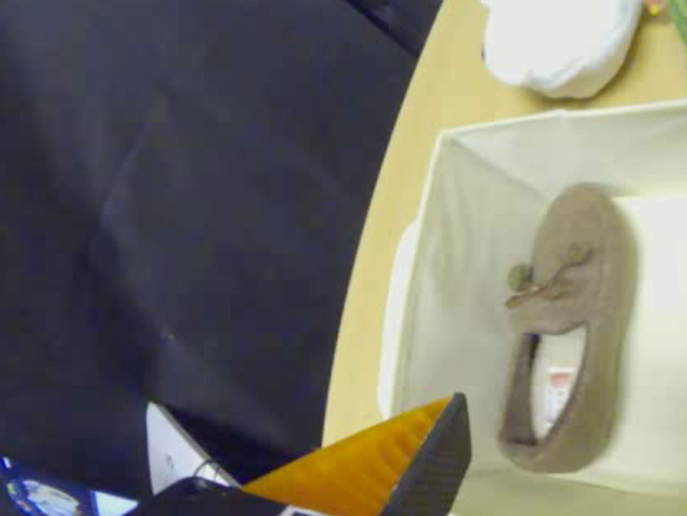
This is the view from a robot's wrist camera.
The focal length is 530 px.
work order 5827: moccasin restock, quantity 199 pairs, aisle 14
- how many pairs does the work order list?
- the work order lists 199 pairs.
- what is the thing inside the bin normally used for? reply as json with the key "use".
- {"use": "wearing on the foot"}
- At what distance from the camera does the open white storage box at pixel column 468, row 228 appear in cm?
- 36.3 centimetres
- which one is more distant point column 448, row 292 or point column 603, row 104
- point column 603, row 104
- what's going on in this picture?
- a brown slip-on shoe with a bow lies in an open off-white bin on a light wooden table, with an orange and black gripper reaching in from the bottom and dark fabric to the left.
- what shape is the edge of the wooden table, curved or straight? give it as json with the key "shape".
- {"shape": "curved"}
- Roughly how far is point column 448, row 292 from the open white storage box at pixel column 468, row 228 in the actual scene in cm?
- 5.4 centimetres
